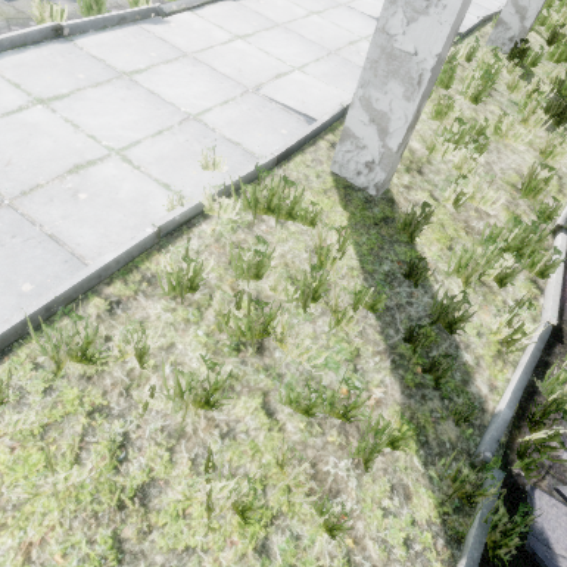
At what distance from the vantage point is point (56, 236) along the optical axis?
3.69 metres

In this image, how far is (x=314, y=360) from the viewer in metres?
3.43

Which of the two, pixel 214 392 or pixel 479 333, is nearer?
pixel 214 392

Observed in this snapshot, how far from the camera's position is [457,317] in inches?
144

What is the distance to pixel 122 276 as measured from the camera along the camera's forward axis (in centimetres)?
358

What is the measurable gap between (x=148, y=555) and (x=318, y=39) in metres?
6.84

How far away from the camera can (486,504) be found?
9.43ft

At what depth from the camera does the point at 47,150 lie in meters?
4.24

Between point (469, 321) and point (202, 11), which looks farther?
point (202, 11)

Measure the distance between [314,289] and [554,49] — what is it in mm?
8432

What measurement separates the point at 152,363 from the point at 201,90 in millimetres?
3466

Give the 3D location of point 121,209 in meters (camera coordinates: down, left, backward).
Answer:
(-0.63, 1.31, -3.97)

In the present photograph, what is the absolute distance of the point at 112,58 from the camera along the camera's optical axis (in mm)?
5391

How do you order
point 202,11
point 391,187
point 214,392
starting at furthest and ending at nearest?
point 202,11, point 391,187, point 214,392

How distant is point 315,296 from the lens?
368 centimetres

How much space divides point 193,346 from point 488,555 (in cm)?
218

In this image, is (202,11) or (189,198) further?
(202,11)

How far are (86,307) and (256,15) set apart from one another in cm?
575

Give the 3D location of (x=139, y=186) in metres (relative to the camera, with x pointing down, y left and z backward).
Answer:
(-0.87, 1.24, -4.18)

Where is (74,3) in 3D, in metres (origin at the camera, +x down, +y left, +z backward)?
(-3.69, 2.73, -6.04)

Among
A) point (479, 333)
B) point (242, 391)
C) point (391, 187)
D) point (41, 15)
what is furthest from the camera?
point (41, 15)

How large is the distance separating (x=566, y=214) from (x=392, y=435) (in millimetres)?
3571

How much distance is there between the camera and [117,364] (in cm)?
316
